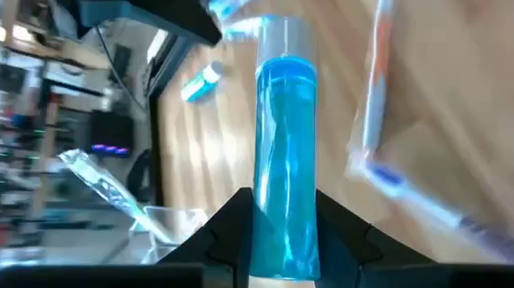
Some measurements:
**Looking at the picture, would you say the slim toothbrush seen at (388, 181) is left or right of the little teal white-capped tube seen at (284, 258)?**
right

**Which way, closer to the camera or farther from it, must the slim toothbrush seen at (388, 181) be carried to arrive at the little teal white-capped tube seen at (284, 258)?**
closer

**Is the little teal white-capped tube seen at (284, 258) too wide to fit between gripper fingers that open to 0.8 centimeters? Yes or no?**
yes

